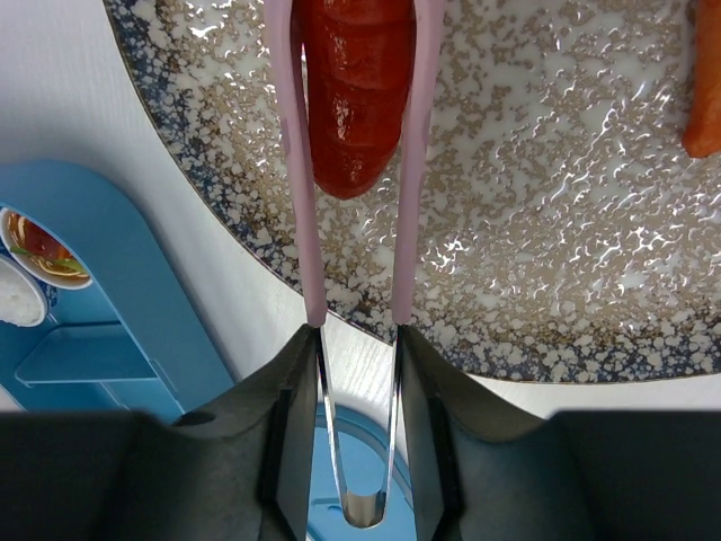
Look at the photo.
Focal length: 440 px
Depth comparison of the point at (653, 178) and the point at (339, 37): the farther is the point at (653, 178).
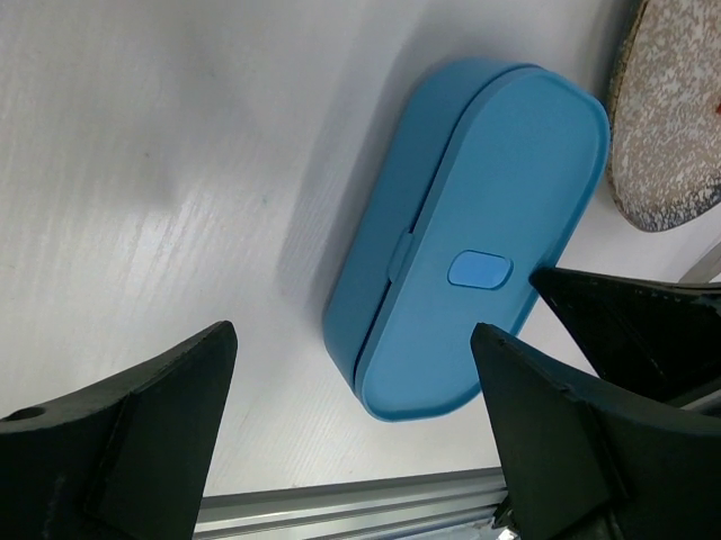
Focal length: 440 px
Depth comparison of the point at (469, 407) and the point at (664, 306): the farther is the point at (469, 407).
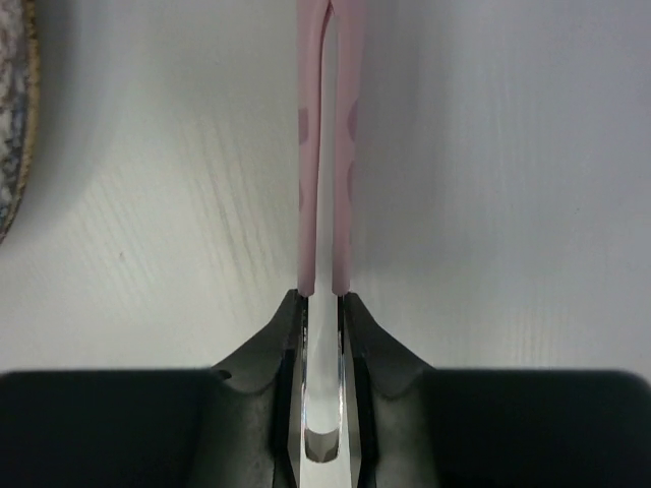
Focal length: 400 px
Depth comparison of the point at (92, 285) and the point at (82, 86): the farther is the point at (92, 285).
